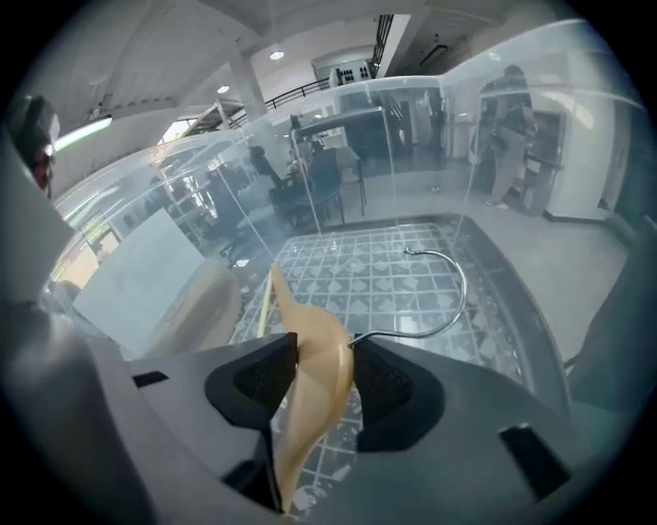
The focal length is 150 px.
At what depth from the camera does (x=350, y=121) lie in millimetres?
222

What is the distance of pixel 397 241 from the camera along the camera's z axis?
301 mm

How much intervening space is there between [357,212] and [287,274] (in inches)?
8.35

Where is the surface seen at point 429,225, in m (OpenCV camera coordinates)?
(0.225, -0.078, 0.308)

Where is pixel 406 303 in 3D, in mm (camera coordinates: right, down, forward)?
(112, 64, 209)

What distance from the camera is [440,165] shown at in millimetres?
233

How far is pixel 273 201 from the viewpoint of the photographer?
0.366m

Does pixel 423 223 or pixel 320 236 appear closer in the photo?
pixel 423 223

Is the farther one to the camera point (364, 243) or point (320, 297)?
point (364, 243)

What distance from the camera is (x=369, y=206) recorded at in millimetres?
334

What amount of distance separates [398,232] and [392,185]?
0.102 m

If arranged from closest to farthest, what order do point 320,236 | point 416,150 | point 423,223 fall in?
point 416,150 → point 423,223 → point 320,236

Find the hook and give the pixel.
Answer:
(464, 288)

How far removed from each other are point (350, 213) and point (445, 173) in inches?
8.75

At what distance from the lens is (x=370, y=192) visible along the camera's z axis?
0.310 m

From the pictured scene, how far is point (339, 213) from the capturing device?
0.363 m

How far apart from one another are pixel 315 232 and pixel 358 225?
0.117 m

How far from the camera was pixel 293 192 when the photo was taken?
34.6cm
